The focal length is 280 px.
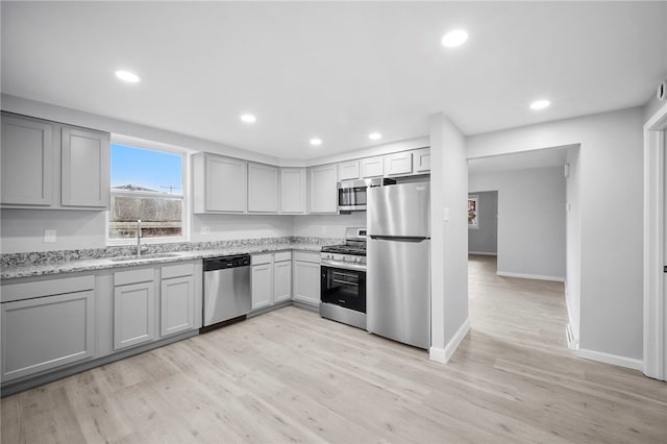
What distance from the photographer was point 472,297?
5074mm

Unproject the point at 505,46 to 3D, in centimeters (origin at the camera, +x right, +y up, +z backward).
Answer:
(106, 108, -170)

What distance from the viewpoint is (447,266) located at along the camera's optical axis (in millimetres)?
2873

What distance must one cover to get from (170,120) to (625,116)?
454cm

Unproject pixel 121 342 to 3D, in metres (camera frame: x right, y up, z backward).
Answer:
(-2.09, -1.19, -2.73)

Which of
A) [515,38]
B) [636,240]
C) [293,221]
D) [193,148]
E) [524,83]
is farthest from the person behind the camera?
[293,221]

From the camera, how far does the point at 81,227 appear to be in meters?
2.97

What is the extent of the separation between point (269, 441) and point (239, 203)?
3141 mm

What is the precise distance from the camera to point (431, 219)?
9.35ft

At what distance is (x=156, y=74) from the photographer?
2059mm

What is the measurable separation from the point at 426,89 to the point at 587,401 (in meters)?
2.76

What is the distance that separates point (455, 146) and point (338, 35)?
2.03m

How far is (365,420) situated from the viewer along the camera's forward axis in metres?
1.93

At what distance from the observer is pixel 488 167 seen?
629 cm

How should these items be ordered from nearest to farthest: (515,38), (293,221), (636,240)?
(515,38) < (636,240) < (293,221)

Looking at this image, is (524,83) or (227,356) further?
(227,356)

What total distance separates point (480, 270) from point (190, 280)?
23.6ft

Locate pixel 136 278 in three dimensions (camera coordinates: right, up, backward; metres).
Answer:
(-2.02, -0.58, -2.83)

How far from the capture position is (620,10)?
143 cm

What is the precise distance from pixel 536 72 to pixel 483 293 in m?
4.35

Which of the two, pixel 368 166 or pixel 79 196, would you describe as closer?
pixel 79 196

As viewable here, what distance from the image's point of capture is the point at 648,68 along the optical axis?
1.96 m

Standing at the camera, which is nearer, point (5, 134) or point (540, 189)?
point (5, 134)
